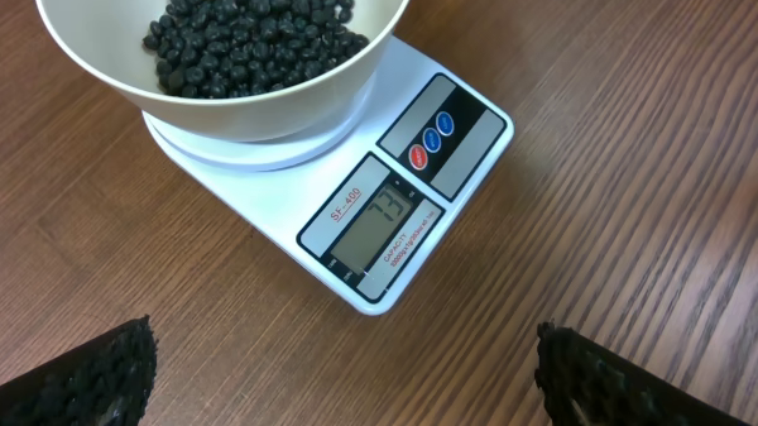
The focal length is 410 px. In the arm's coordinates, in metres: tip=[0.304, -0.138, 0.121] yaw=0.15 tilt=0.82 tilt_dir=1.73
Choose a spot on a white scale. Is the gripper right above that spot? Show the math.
White scale: pixel (351, 190)
Where the gripper would land: (353, 352)
Error right in the image ≈ -0.002 m
Error up in the image ≈ 0.084 m
Image right, in the arm's axes = (cos(yaw), sin(yaw)) = (cos(0.15), sin(0.15)) = (0.989, 0.149)
Image up, in the arm's axes = (-sin(yaw), cos(yaw)) = (-0.149, 0.989)
Move = error right · image right + error up · image up = -0.002 · (0.989, 0.149) + 0.084 · (-0.149, 0.989) = (-0.014, 0.083) m
New position = tip + move = (0.304, -0.138) + (-0.014, 0.083) = (0.290, -0.055) m
Length of the move = √((-0.014)² + 0.083²) = 0.084 m
Lined up (within 0.02 m)? 0.084 ≥ 0.02, so no
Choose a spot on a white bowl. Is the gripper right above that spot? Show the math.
White bowl: pixel (99, 6)
Where the gripper would land: (353, 352)
Error right in the image ≈ -0.131 m
Error up in the image ≈ 0.161 m
Image right, in the arm's axes = (cos(yaw), sin(yaw)) = (cos(0.15), sin(0.15)) = (0.989, 0.149)
Image up, in the arm's axes = (-sin(yaw), cos(yaw)) = (-0.149, 0.989)
Move = error right · image right + error up · image up = -0.131 · (0.989, 0.149) + 0.161 · (-0.149, 0.989) = (-0.154, 0.140) m
New position = tip + move = (0.304, -0.138) + (-0.154, 0.140) = (0.150, 0.002) m
Length of the move = √((-0.154)² + 0.140²) = 0.208 m
Lined up (within 0.02 m)? 0.208 ≥ 0.02, so no
